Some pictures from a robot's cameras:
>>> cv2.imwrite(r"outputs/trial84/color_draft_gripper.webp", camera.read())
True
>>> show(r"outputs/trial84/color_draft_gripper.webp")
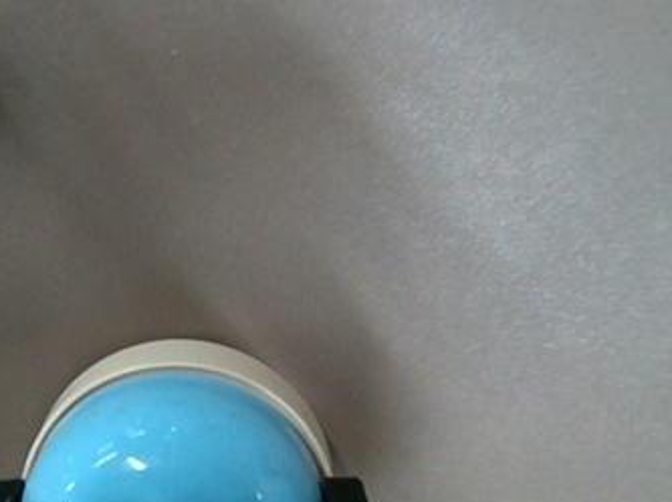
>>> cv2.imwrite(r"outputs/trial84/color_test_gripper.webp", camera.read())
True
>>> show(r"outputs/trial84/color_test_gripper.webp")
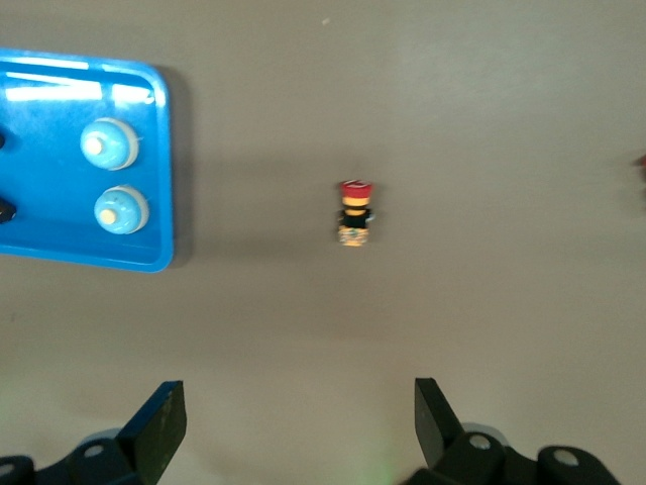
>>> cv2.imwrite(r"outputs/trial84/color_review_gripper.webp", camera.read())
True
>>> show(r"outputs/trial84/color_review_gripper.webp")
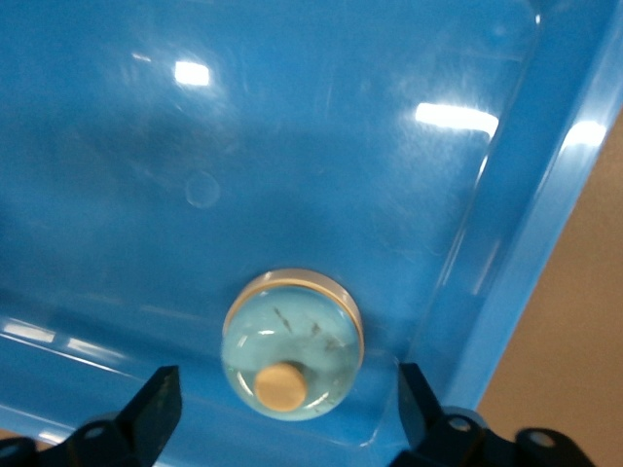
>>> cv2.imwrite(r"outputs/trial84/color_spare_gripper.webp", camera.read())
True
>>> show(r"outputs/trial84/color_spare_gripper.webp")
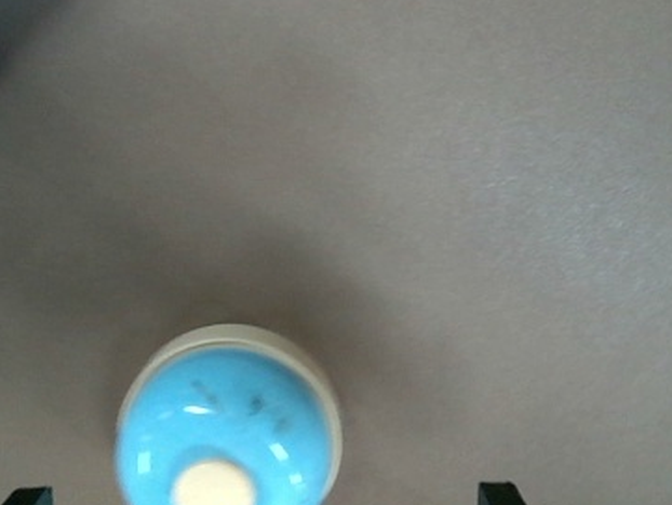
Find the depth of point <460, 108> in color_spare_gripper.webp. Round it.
~20 cm
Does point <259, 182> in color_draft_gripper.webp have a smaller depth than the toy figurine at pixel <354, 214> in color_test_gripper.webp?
yes
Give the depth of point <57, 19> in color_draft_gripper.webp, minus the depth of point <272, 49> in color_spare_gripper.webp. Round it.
-6 cm
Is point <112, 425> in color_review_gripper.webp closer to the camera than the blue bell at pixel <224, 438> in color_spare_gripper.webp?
yes
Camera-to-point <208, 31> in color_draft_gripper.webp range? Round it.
~14 cm
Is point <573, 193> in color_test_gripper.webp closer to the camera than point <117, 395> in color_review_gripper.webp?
no
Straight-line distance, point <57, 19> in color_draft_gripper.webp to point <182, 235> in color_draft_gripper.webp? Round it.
~5 cm
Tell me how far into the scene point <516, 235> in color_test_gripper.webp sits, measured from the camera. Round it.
~49 cm
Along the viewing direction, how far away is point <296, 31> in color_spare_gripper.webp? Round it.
~20 cm
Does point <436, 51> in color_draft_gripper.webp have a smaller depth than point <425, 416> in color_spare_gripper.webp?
yes
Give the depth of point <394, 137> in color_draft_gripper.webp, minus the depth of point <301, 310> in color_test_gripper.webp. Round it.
-41 cm
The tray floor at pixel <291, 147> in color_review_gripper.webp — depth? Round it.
~16 cm
